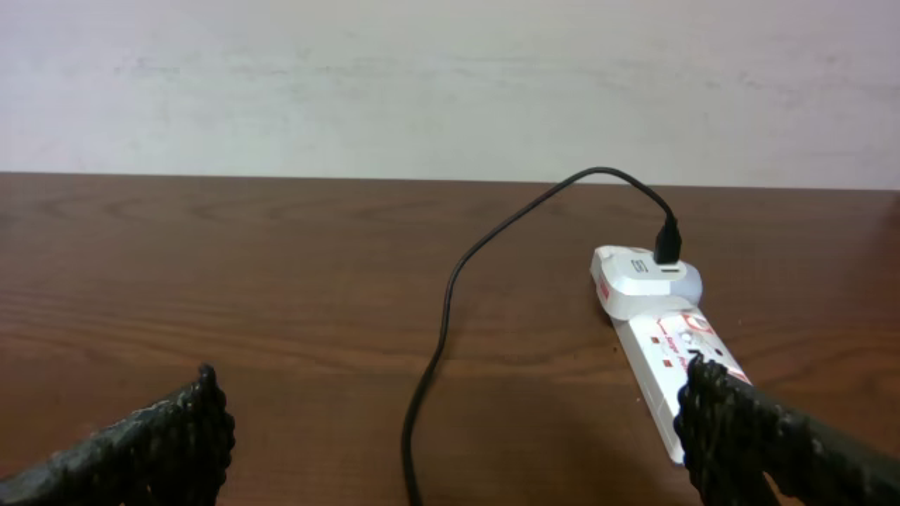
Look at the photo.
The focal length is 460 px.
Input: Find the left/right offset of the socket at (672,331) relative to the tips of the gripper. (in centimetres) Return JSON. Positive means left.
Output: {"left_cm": -15.3}
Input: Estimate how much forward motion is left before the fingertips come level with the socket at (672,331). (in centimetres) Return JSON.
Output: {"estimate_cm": 18.8}
